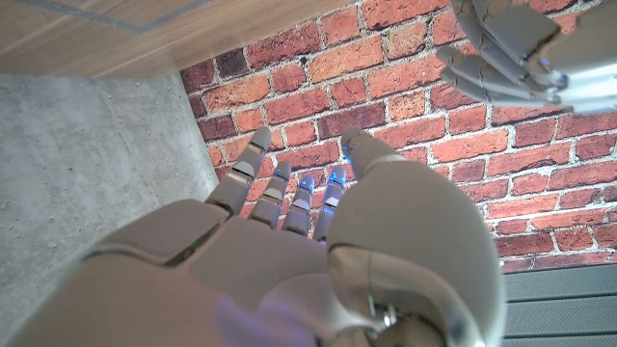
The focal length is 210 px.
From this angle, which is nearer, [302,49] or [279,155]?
[302,49]

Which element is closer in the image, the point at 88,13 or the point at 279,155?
the point at 88,13

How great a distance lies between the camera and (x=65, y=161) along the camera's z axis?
390mm

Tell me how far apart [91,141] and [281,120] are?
407 millimetres

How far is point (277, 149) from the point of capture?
640 mm

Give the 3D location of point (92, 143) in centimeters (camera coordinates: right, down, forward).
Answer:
(-44.6, -7.1, 43.4)

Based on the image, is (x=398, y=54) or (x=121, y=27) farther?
(x=398, y=54)

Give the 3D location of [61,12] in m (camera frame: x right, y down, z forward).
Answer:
(-0.283, -0.176, 0.242)

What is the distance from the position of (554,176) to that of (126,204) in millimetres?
1073

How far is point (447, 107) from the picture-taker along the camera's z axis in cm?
53.9

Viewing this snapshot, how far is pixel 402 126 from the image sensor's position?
0.570m

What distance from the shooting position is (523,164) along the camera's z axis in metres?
0.573

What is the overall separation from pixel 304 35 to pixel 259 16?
144 millimetres

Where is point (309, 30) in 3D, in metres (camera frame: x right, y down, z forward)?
(-0.006, -0.337, 0.518)

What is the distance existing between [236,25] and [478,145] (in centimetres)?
63.4

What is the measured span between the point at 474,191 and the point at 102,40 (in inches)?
34.18

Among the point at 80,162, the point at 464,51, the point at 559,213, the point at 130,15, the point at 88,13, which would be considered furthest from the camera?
the point at 559,213

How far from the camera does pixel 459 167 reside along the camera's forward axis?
59.3cm

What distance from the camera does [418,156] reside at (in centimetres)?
59.5

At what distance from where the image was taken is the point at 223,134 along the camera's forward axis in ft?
2.105

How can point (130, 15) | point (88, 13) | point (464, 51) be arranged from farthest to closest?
1. point (464, 51)
2. point (130, 15)
3. point (88, 13)

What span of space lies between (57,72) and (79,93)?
0.048 m

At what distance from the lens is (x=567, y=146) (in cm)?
54.4
